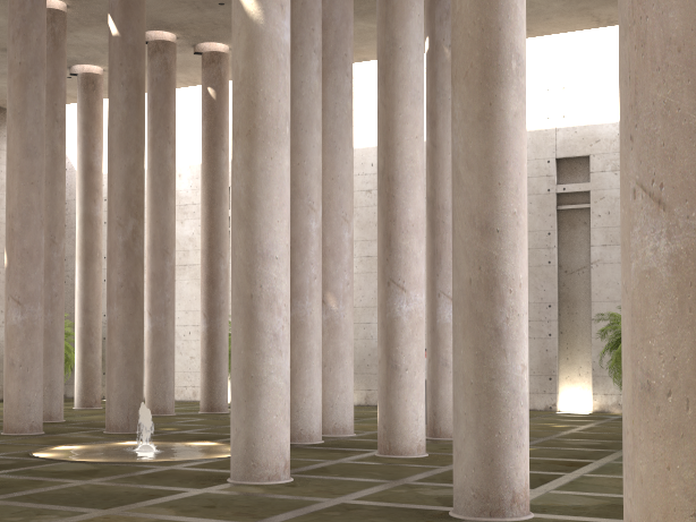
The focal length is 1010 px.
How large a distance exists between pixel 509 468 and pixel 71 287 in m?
29.4

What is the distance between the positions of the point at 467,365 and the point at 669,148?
3.94m

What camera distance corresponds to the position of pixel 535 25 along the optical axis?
90.3ft

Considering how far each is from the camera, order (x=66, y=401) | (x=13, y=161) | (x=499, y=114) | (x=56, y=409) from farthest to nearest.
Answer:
(x=66, y=401)
(x=56, y=409)
(x=13, y=161)
(x=499, y=114)

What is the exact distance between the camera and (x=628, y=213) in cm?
727

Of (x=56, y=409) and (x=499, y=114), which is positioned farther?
(x=56, y=409)

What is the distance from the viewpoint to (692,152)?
702cm

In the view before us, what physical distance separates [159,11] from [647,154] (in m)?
21.1

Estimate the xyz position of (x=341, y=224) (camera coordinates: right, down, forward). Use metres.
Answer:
(-0.13, -0.74, 20.74)

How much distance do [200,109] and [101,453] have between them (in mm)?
20222

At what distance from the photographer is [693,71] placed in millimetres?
7063

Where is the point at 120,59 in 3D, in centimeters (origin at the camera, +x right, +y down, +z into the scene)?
(-487, -431, 2170)

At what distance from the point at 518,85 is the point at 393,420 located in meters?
7.30

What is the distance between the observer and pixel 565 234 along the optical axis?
2945cm

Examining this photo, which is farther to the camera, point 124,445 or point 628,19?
point 124,445

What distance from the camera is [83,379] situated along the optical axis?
3017 centimetres

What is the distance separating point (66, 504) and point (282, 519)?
269 centimetres

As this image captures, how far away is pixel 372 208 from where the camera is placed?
32.0 m

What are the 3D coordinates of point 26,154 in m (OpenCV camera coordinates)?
(-6.76, -2.23, 21.16)

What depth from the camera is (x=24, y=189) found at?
21.1 meters

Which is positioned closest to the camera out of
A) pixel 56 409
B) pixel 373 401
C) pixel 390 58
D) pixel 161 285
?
pixel 390 58

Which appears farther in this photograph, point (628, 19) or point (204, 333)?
point (204, 333)

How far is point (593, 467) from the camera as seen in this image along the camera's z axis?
15.0 m
